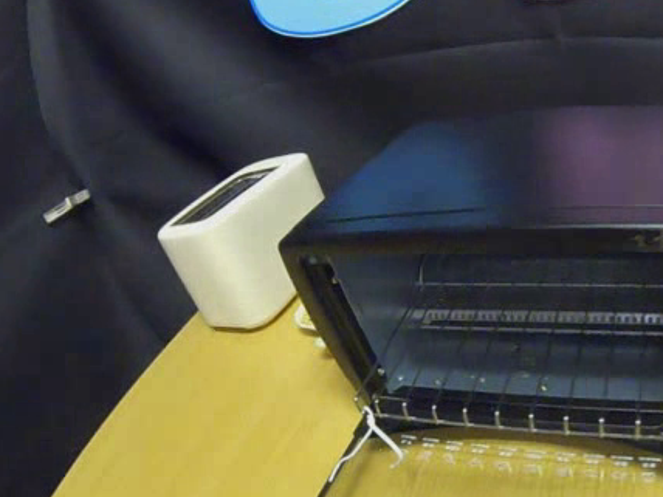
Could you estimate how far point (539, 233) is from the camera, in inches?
Looks like 8.5 in.
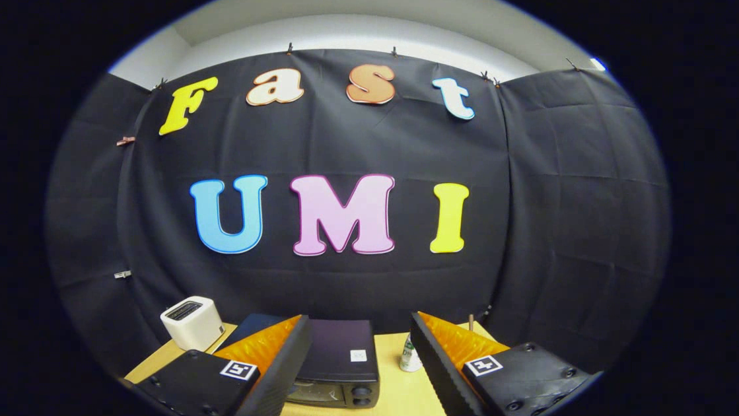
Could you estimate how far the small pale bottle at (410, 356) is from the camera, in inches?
Looks like 16.5 in.
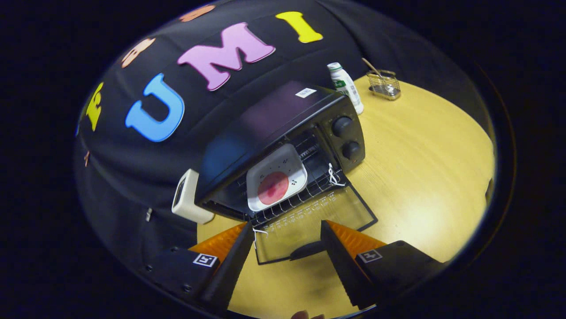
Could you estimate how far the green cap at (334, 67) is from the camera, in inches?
Looks like 11.4 in.
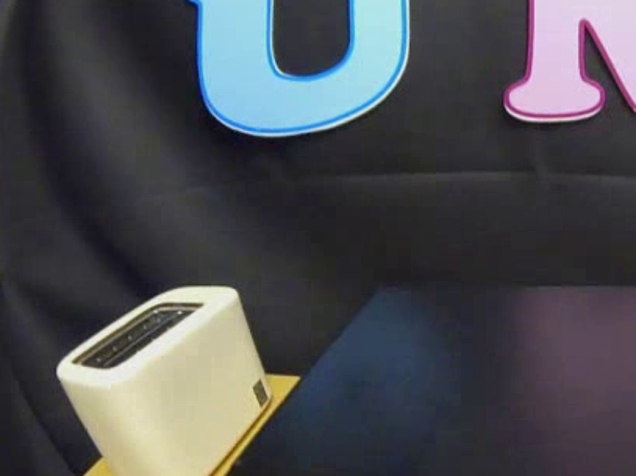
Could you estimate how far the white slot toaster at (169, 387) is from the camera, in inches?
Looks like 16.9 in.
